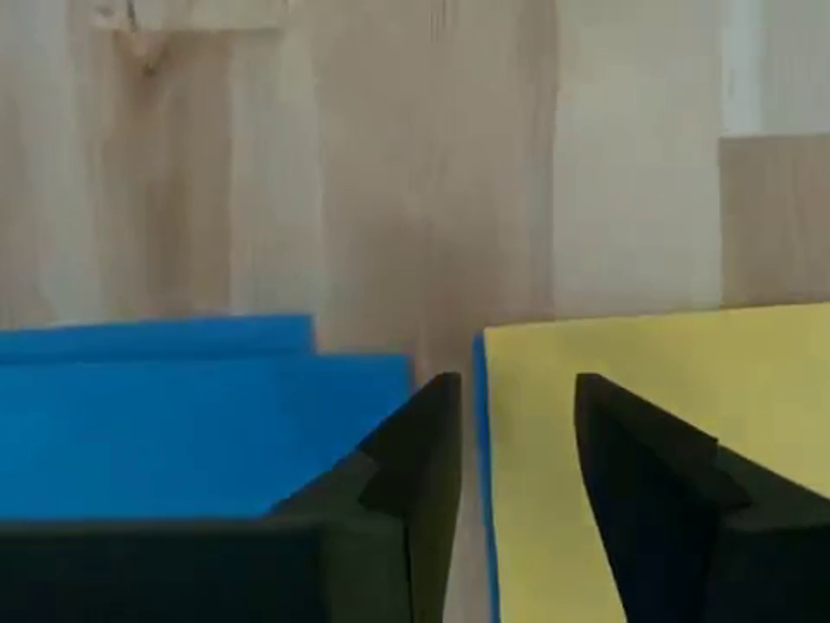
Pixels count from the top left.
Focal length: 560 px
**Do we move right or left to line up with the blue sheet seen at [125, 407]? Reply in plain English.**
Looks like left.

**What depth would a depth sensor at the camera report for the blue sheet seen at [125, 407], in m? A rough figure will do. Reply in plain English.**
Around 0.11 meters.

